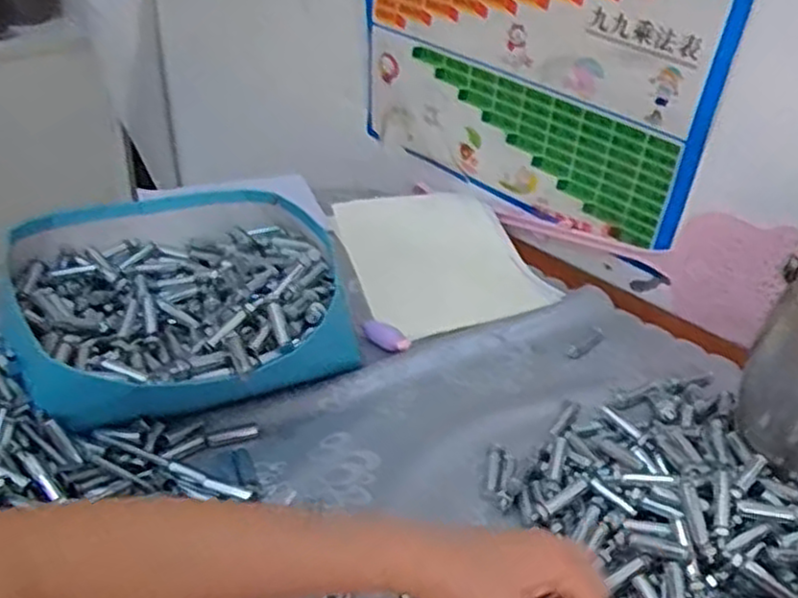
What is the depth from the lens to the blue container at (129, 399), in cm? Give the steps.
Edge pixels: (1, 337), (342, 277)
Physical size parallel to the image plane ≈ 31.1 cm
Size in pixels = √((342 - 1)² + (337 - 277)²) = 346 px
Focal length ≈ 750 px
Depth = focal length · physical size / size in pixels = 750 · 31.1 / 346 = 67.4 cm
